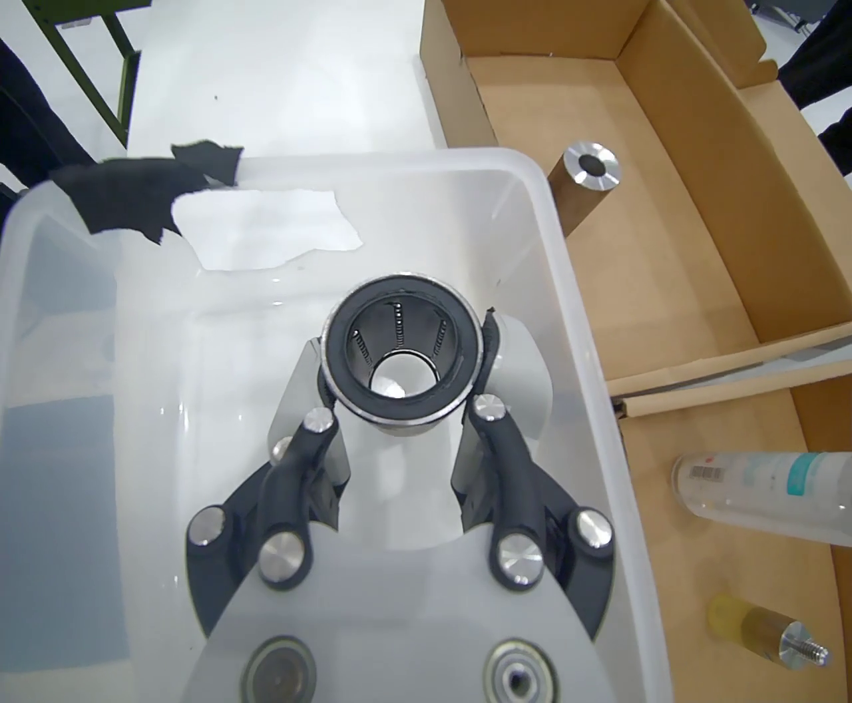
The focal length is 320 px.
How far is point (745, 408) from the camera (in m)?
0.202
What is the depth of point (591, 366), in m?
0.101
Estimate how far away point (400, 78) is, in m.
0.266
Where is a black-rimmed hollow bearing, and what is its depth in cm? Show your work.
Pixel: (403, 286)
Opposite edges: (321, 350), (481, 350)
Apparent span = 481 - 321 = 160 px
Physical span ~ 5.1 cm
Distance from the camera = focal length * physical span / apparent span = 320 * 5.1 / 160 = 10.2 cm
